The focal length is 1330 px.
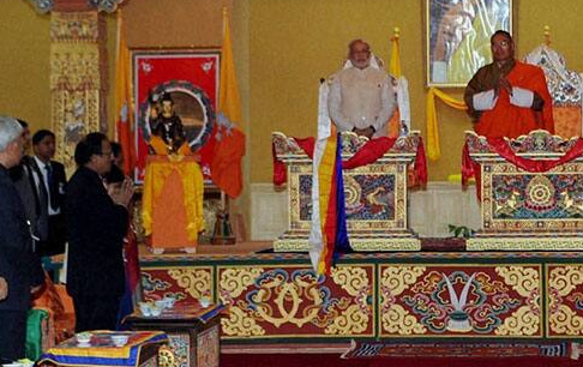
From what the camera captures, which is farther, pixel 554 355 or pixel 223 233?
pixel 223 233

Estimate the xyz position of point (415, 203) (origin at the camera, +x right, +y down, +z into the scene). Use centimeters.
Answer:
(119, 19, 1266)

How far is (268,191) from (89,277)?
578 centimetres

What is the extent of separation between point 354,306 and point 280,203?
11.8 feet

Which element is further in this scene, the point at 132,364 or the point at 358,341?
the point at 358,341

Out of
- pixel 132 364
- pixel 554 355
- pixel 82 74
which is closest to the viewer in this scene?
pixel 132 364

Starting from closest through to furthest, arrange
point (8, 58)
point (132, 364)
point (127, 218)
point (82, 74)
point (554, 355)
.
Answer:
point (132, 364) < point (127, 218) < point (554, 355) < point (82, 74) < point (8, 58)

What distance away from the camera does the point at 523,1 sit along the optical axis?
12.5 meters

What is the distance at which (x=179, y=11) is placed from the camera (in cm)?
1231

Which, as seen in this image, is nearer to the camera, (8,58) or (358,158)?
(358,158)

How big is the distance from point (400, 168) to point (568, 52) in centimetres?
366

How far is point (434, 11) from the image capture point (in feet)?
41.1

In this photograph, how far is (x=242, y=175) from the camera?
12.3 meters

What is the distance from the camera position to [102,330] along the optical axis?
7.13 meters

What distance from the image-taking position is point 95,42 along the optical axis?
10555 millimetres

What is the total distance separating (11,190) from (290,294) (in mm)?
3680

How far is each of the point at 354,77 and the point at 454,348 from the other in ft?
7.41

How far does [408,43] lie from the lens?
1265 centimetres

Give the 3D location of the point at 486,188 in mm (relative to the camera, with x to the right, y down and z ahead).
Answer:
(1401, 39, 9476)

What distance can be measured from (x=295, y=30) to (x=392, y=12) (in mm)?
960

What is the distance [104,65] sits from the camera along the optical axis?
10715mm

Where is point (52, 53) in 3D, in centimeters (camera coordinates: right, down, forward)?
(-187, -102, 1066)

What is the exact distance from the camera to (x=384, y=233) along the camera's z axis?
31.0ft
